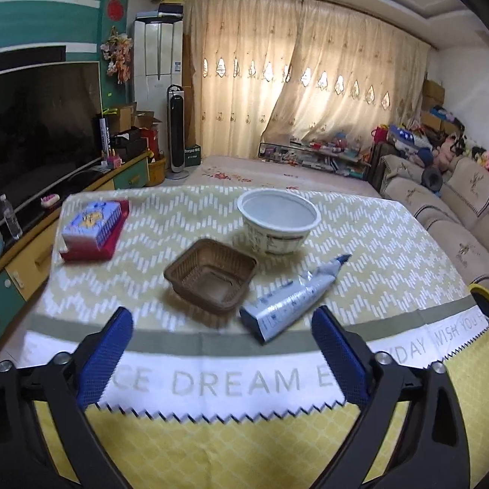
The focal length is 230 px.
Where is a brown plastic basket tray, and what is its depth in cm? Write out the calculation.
Location: (210, 277)
Endpoints: (176, 258), (246, 292)
Apparent span = sqrt((246 - 176)^2 + (292 - 258)^2) = 78 px
True span ≈ 7.0 cm
Distance from the camera = focal length * true span / apparent span = 230 * 7.0 / 78 = 20.6 cm
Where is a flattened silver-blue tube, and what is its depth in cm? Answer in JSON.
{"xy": [291, 301], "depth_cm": 18.5}
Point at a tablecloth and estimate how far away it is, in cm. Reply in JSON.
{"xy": [353, 241], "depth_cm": 28.9}
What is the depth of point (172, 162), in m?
2.23
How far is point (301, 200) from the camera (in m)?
0.27
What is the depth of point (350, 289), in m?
0.22
